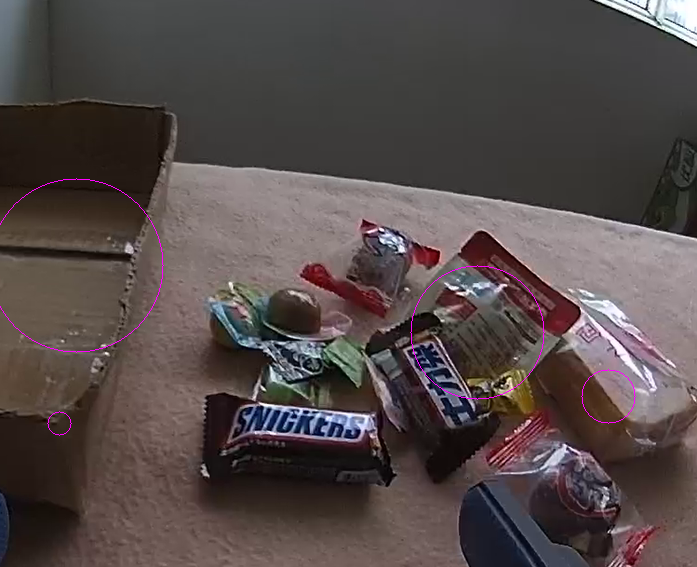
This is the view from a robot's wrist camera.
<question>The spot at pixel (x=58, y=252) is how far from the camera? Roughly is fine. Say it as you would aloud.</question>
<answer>Thirty-one centimetres.</answer>
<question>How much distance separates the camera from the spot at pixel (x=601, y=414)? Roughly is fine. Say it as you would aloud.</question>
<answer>Twenty-seven centimetres.</answer>
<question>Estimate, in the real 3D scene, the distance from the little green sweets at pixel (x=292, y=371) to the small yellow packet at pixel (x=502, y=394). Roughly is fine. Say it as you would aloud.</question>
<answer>Eleven centimetres.</answer>
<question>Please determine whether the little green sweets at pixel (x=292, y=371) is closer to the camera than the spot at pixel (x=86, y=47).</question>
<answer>Yes.</answer>
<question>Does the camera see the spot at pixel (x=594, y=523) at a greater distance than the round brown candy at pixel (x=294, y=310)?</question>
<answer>No.</answer>
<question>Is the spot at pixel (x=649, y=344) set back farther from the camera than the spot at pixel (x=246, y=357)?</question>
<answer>Yes.</answer>
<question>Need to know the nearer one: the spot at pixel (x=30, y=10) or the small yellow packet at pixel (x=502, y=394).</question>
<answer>The small yellow packet at pixel (x=502, y=394).</answer>
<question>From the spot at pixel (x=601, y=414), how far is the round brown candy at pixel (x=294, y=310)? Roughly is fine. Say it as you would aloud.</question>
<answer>Seventeen centimetres.</answer>
